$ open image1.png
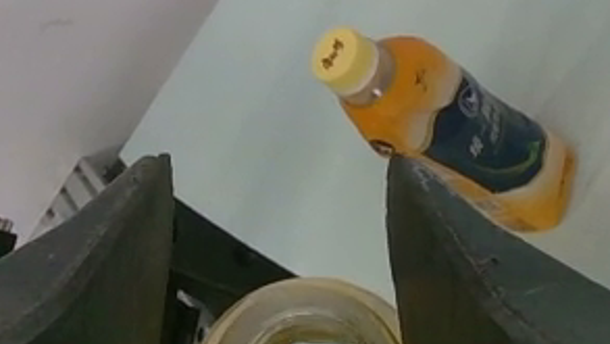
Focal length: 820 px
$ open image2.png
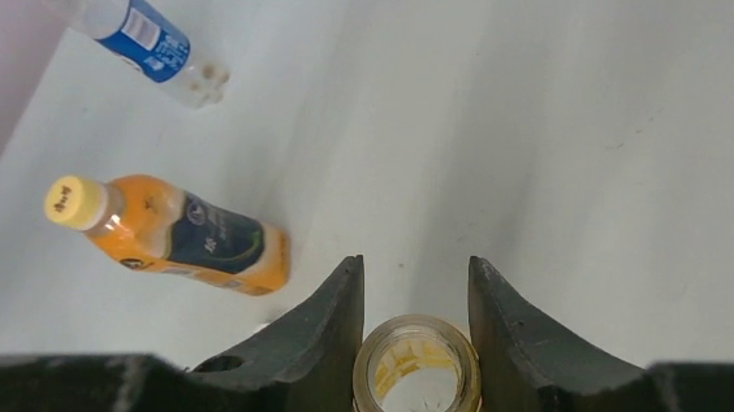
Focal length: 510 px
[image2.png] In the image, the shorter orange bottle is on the left.
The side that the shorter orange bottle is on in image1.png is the right.
